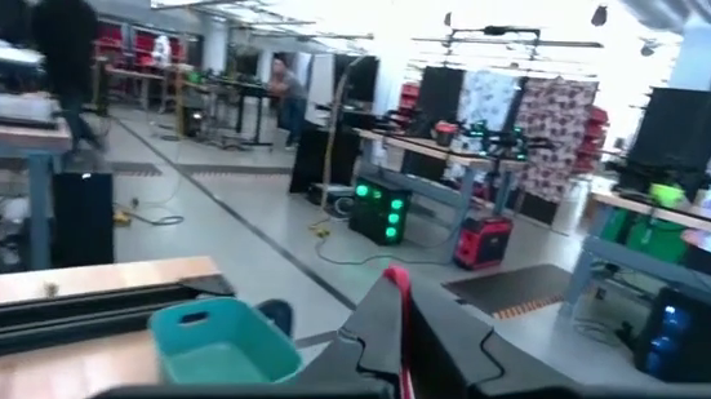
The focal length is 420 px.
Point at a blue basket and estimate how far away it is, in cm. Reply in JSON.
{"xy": [221, 346], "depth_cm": 47.5}
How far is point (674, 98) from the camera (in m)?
2.693
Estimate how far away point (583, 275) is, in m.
2.736
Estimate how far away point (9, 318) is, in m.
0.471
